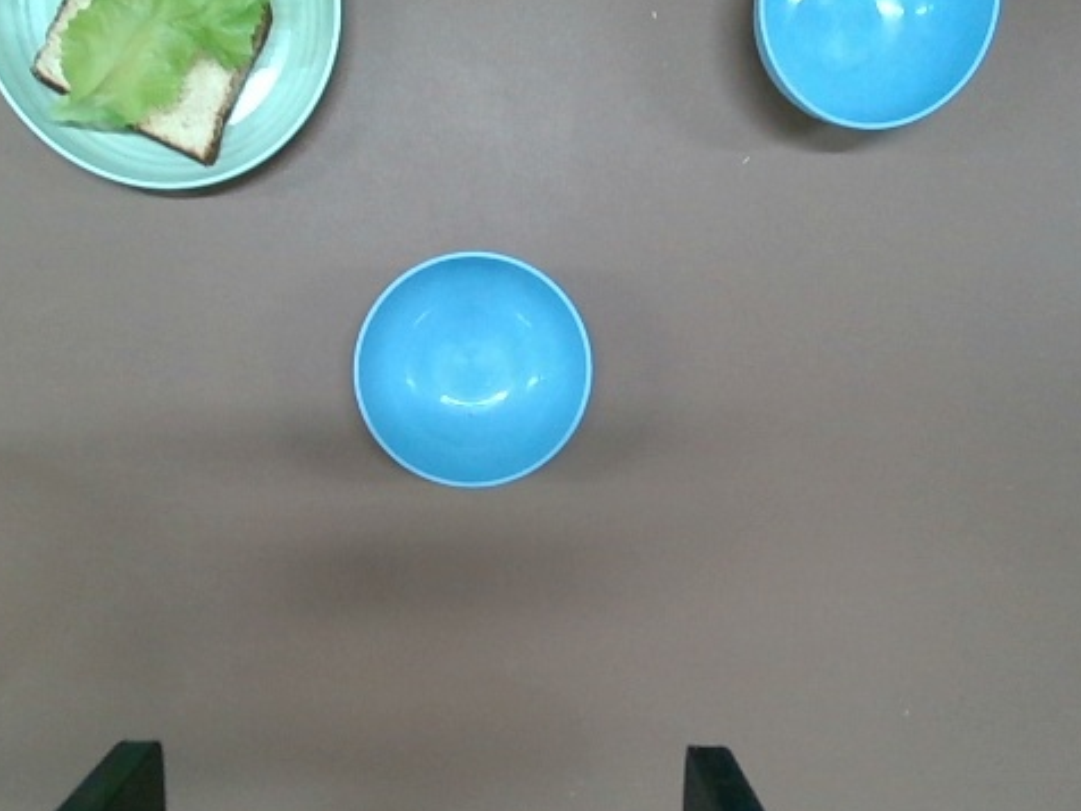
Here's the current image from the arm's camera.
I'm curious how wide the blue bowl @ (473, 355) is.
135 mm.

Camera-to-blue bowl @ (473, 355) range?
539 mm.

